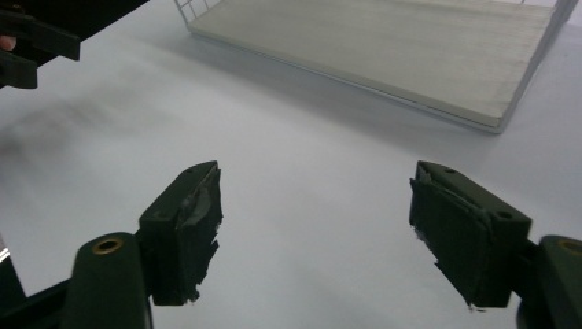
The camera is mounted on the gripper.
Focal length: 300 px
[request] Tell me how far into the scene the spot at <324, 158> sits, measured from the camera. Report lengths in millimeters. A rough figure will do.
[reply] I'd estimate 242mm.
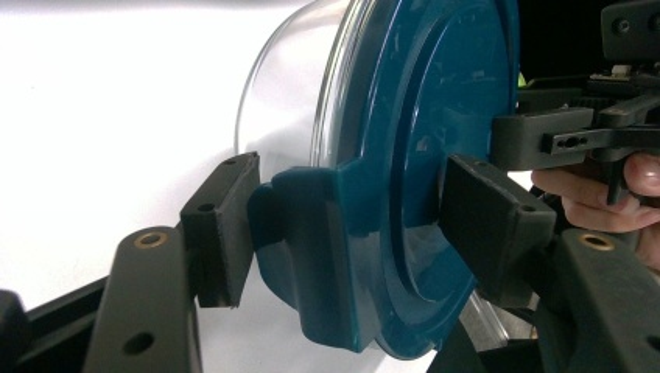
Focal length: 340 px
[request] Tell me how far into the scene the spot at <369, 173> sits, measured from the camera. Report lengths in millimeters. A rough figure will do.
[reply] I'd estimate 87mm.
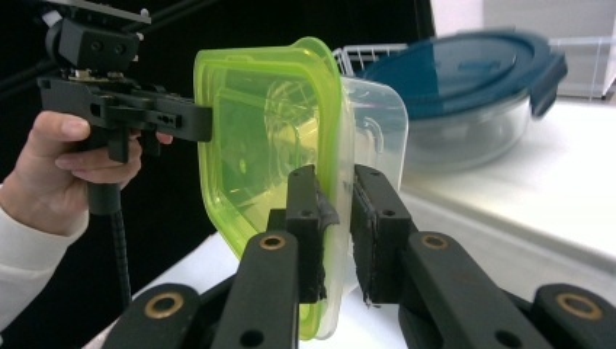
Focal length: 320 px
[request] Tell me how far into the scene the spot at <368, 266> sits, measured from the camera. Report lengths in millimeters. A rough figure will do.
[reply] I'd estimate 78mm.
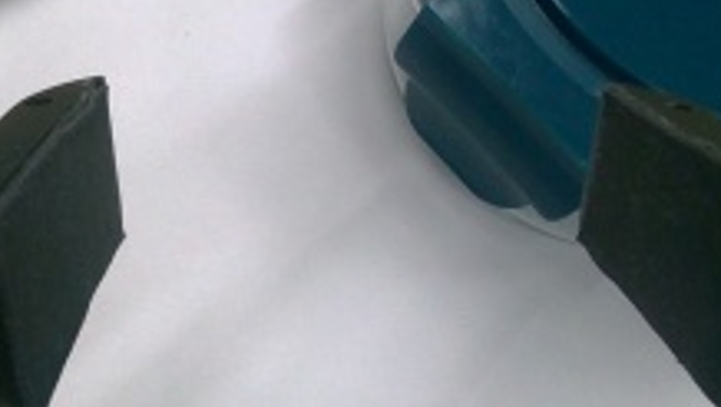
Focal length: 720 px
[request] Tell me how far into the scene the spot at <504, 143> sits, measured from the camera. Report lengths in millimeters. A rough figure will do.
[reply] I'd estimate 145mm.
